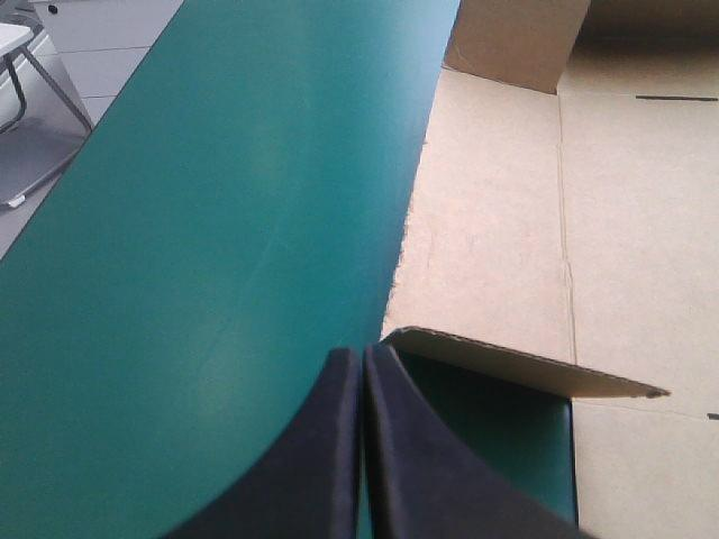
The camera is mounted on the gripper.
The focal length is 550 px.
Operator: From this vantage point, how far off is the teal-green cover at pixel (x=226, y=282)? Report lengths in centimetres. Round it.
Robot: 36 cm
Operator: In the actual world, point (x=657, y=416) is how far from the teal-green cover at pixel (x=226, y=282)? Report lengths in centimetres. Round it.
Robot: 25 cm
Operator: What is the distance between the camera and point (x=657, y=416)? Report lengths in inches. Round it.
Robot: 11 in
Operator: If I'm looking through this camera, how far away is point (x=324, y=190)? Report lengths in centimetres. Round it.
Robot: 41 cm
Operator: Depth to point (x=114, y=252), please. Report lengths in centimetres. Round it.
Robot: 39 cm
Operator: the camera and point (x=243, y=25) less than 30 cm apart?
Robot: no
